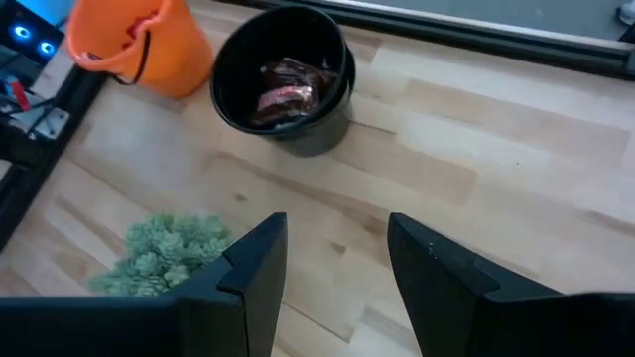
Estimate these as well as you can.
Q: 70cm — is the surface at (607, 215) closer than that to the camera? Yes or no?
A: Yes
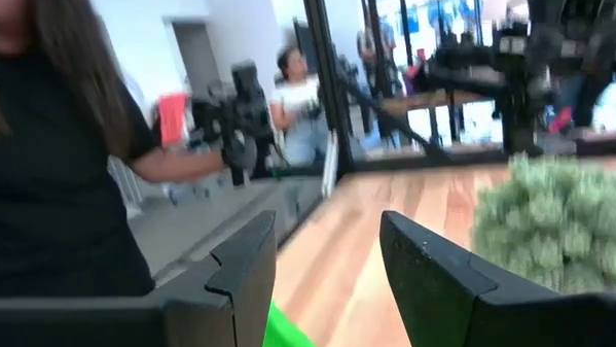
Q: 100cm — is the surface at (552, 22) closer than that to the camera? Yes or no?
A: Yes
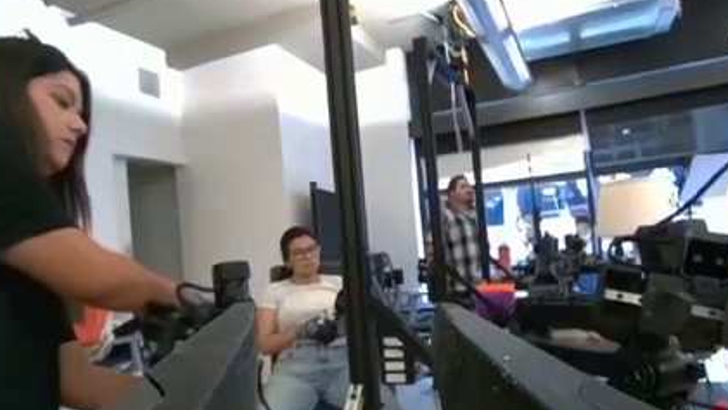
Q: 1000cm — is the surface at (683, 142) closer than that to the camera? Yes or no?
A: Yes
